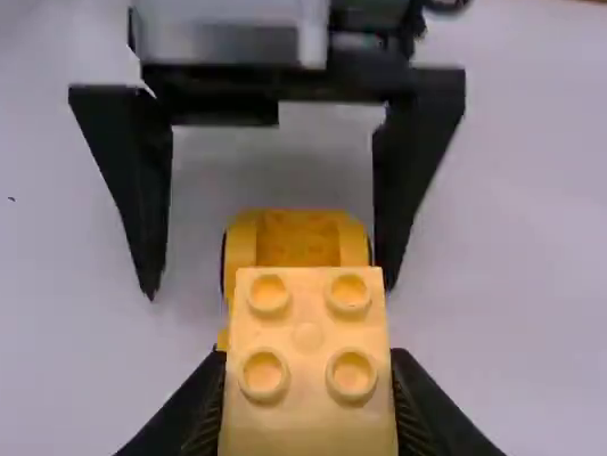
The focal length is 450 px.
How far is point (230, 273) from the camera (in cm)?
16.2
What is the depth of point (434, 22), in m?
0.340
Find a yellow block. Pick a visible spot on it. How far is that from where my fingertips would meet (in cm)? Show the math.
Where the fingertips would meet: at (313, 375), depth ≈ 9.5 cm
Yellow block: at (306, 402), depth ≈ 8.1 cm
Forward = object depth - fingertip depth = 8.1 - 9.5 = -1.4 cm
Right of the fingertips ≈ -0.1 cm
Down from the fingertips ≈ 0.0 cm
Total distance = sqrt(forward^2 + right^2 + down^2) = sqrt((-1.4)^2 + (-0.1)^2 + 0.0^2) = 1.4 cm
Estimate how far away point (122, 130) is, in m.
0.150
